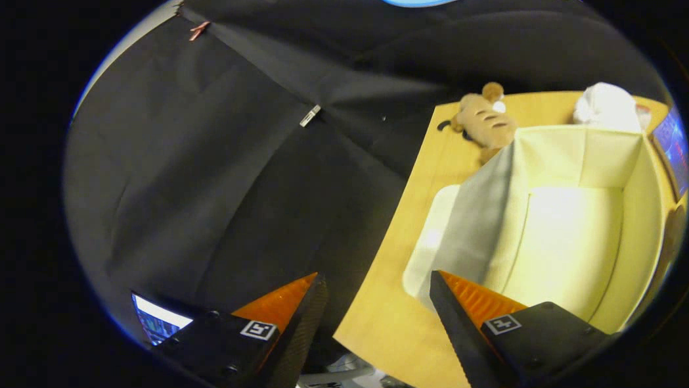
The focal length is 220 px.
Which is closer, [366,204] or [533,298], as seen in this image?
[533,298]

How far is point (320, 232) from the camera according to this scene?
77.6cm

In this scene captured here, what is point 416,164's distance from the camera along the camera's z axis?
1.870ft

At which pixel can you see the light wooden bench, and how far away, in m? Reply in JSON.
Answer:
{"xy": [385, 333], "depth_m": 0.367}

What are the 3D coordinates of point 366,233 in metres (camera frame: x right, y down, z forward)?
(0.086, 0.181, 0.839)

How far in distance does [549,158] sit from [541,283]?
0.210m

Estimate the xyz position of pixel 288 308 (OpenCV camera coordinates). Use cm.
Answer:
(-3.2, 6.9, 9.7)

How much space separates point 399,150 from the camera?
2.823 ft

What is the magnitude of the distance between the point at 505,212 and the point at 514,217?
0.013 metres

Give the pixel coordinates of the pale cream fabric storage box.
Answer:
(636, 227)

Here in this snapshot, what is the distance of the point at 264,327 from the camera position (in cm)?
7.1

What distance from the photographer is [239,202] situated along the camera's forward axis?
644 mm

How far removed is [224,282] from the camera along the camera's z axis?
1.934ft

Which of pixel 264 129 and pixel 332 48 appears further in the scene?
pixel 264 129

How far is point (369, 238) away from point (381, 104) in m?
0.590

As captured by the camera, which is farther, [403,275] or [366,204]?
[366,204]

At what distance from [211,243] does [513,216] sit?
75.4cm

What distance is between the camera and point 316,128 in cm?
77.7

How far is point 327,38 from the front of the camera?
0.509 metres
